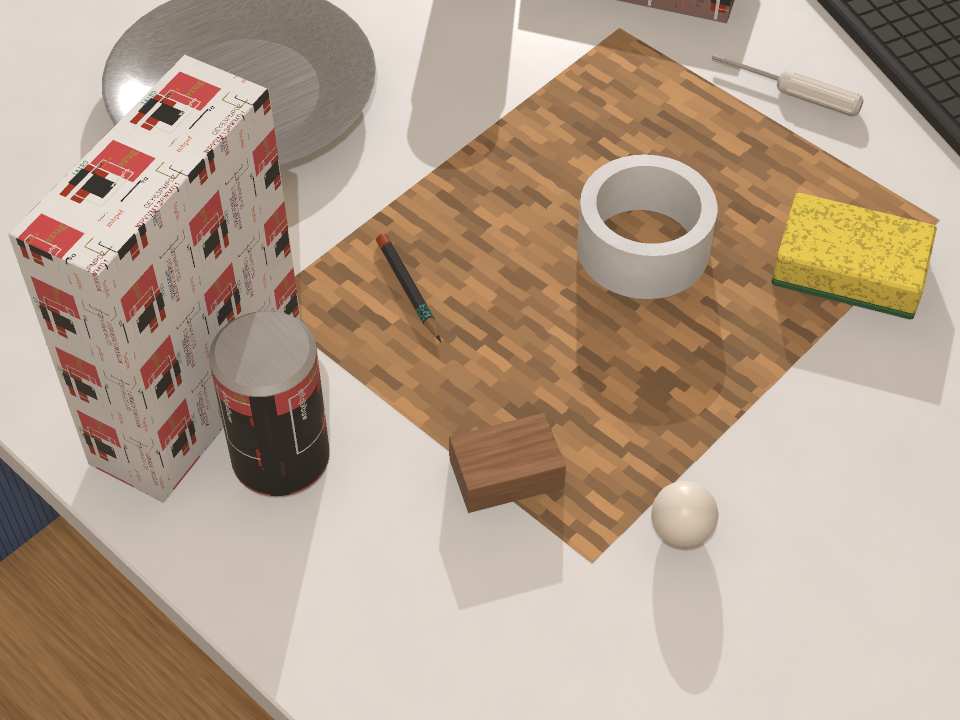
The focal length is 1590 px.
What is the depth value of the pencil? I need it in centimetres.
Estimated at 115.5 centimetres.

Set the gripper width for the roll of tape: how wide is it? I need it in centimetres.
My estimate is 9.5 centimetres.

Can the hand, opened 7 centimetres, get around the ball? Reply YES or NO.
YES

